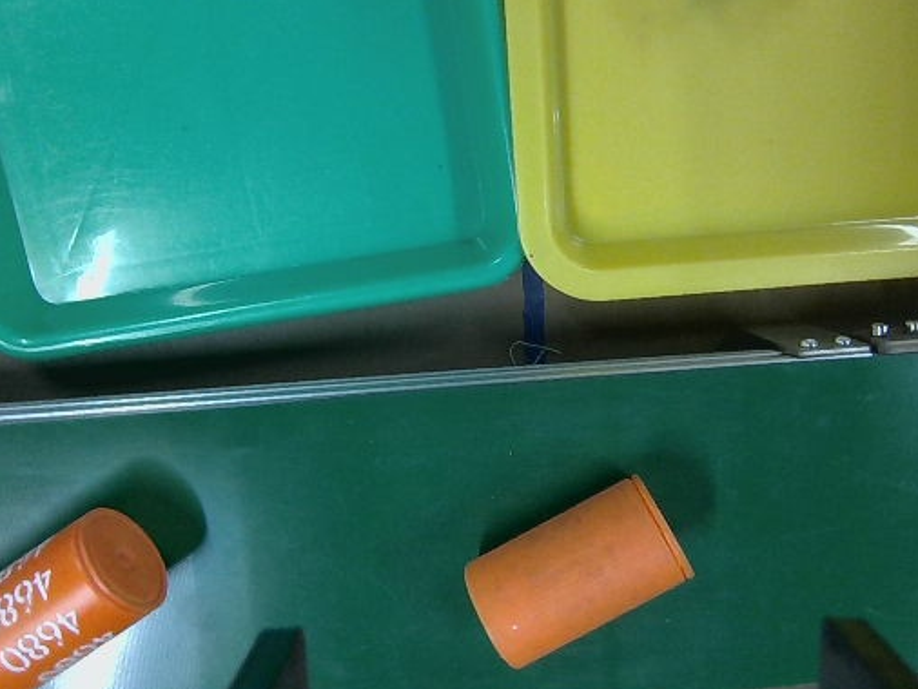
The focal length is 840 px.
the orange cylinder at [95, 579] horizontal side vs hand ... left
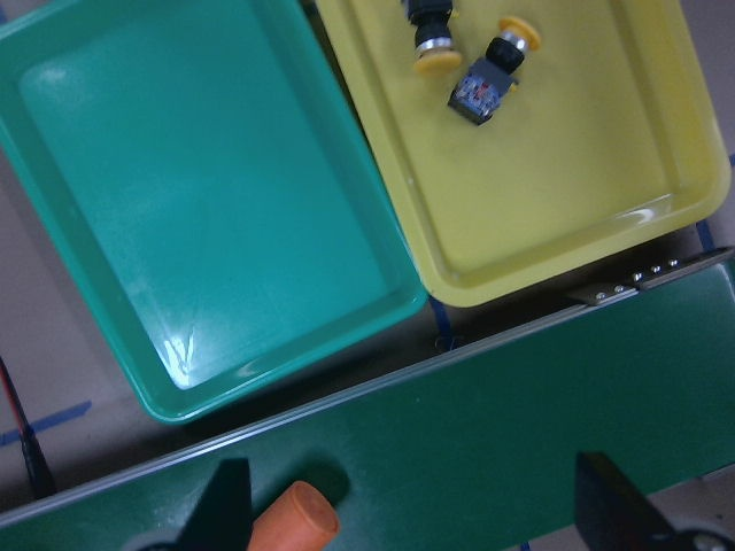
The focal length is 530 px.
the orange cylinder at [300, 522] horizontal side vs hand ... left
